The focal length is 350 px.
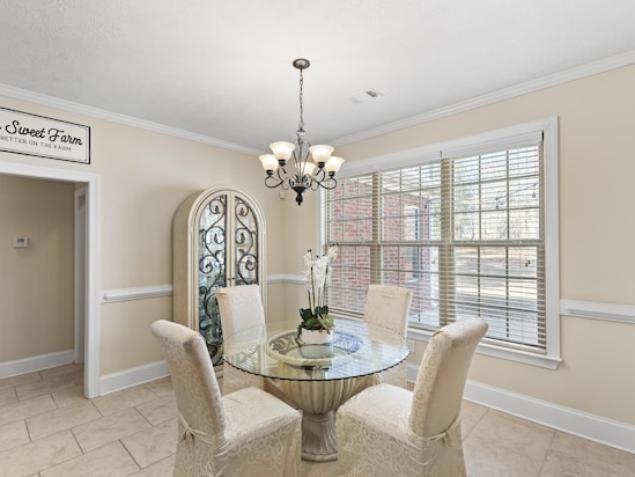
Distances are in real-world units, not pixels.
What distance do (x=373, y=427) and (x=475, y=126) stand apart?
8.59ft

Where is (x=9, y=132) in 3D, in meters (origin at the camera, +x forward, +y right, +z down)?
(2.76, -2.48, -0.85)

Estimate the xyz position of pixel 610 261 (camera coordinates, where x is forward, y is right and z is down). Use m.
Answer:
(2.51, 2.04, 0.16)

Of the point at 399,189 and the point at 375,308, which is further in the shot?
the point at 399,189

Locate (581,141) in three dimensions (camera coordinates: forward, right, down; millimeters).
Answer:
(2639, 1936, -709)

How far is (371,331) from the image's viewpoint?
2785 mm

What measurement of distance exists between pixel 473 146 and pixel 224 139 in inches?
106

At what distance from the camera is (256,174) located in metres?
4.61

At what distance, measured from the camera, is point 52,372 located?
149 inches

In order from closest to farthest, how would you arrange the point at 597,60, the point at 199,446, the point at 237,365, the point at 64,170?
the point at 199,446 → the point at 237,365 → the point at 597,60 → the point at 64,170

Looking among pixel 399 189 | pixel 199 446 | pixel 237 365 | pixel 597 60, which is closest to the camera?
pixel 199 446

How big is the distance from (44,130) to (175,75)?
1337 millimetres

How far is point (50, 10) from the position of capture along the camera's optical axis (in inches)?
73.1

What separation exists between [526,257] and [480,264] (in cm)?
36

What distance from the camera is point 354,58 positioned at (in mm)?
2393

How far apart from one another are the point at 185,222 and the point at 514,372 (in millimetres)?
3268

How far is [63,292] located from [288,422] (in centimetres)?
361

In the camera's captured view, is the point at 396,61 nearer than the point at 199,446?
No

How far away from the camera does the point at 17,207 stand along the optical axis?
377 cm

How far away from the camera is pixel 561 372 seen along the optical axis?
2.70m

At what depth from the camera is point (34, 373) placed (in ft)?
12.3

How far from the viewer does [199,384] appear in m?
1.64
